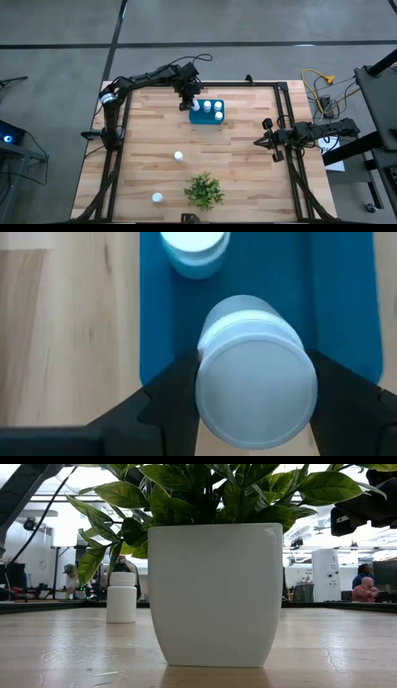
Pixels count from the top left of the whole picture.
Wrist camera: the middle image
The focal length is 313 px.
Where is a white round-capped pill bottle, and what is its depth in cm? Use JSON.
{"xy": [255, 384], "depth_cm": 8.9}
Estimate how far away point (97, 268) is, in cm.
22.3
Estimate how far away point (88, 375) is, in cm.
21.7
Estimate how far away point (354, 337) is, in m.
0.18
